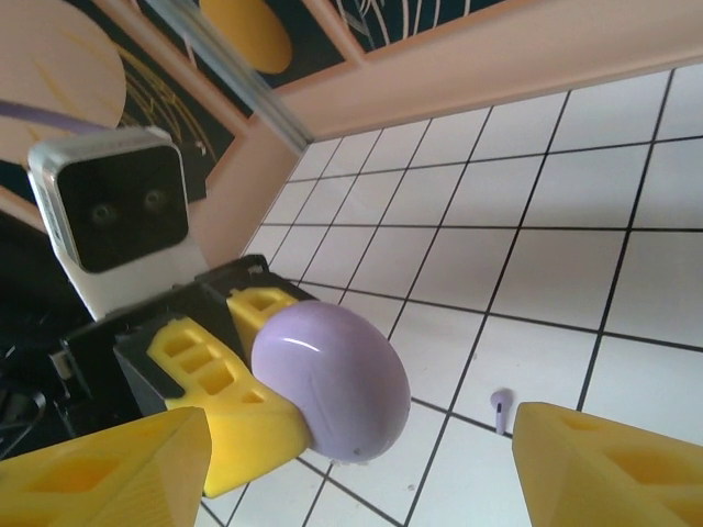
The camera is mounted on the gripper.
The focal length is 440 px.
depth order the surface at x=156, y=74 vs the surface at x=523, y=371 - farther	surface at x=156, y=74
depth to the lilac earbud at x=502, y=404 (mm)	352
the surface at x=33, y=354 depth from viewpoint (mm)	202
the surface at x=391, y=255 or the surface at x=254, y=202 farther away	surface at x=254, y=202
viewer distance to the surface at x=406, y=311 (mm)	478
